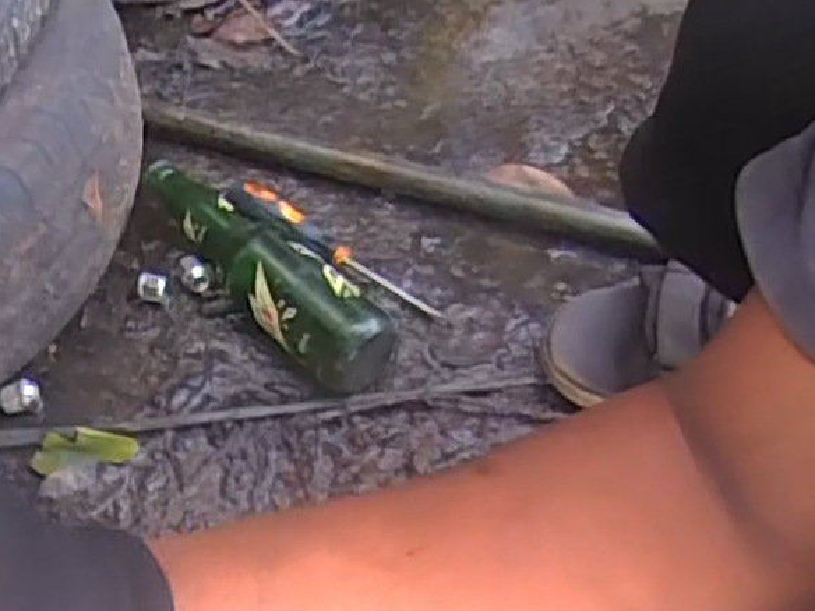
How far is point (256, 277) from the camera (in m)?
0.700
